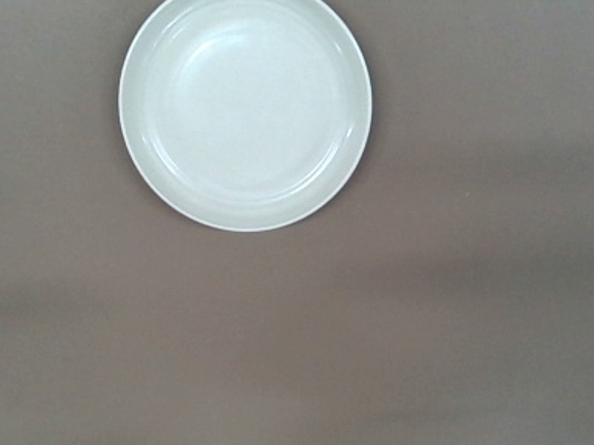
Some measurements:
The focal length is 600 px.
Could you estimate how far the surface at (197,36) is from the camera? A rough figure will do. About 0.47 m
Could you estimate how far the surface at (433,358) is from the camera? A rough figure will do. About 0.56 m
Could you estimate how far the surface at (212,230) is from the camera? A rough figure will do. About 0.52 m
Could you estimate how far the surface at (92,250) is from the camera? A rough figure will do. About 0.52 m
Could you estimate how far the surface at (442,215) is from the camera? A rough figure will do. About 0.52 m
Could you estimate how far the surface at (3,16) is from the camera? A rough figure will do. About 0.46 m
